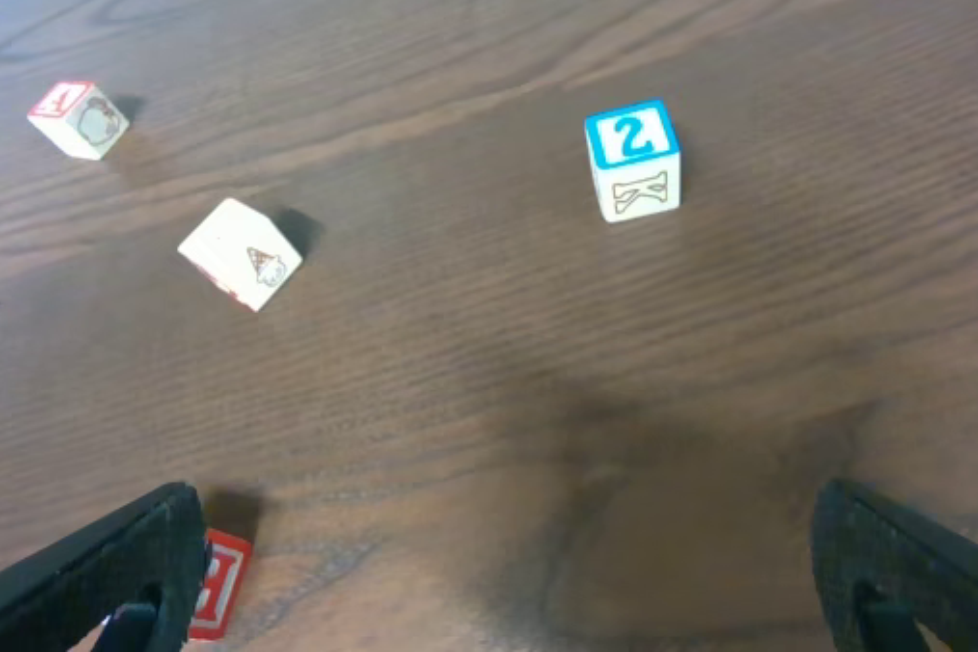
In the photo, does the cube at [631, 139] appear to the left of the hand?
(a) Yes
(b) No
Answer: b
Distance from the jaw tips to the cube at [631, 139] along the approach axis?
(a) 16 cm
(b) 34 cm
Answer: a
To aim straight at the cube at [631, 139], how far up or down in the gripper frame should the gripper travel?
(a) up: 3 cm
(b) down: 3 cm
Answer: a
